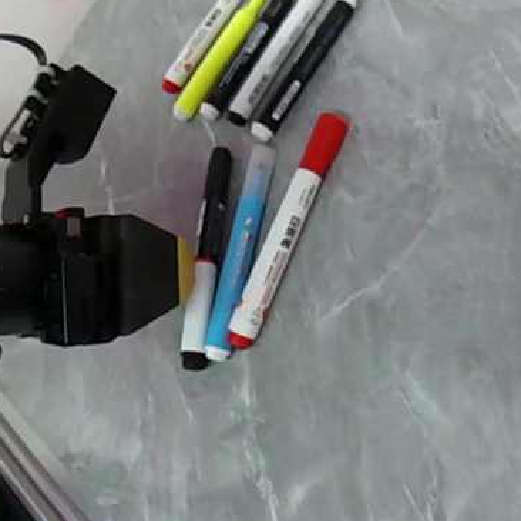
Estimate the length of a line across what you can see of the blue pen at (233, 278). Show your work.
Physical size ≈ 13.7 cm
Edge pixels: (214, 361), (265, 145)
Size in the image = √((265 - 214)² + (361 - 145)²) = 222 px
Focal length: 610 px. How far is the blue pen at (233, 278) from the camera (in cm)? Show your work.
Depth = focal length × physical size / size in the image = 610 × 13.7 / 222 = 37.6 cm
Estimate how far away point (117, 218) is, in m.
0.292
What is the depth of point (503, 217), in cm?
28.0
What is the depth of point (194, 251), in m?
0.389
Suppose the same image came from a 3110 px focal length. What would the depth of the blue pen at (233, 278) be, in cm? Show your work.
Depth = focal length × physical size / size in the image = 3110 × 13.7 / 222 = 191.9 cm
